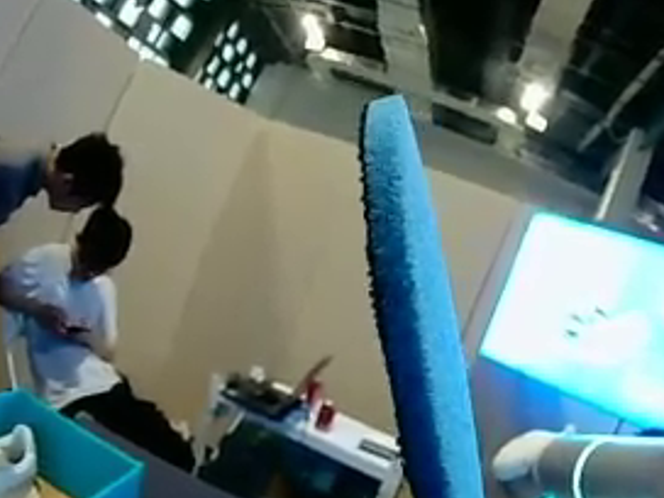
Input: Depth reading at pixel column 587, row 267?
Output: roughly 176cm
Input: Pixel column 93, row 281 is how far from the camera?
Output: roughly 190cm
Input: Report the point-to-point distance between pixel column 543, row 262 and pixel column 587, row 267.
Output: roughly 20cm
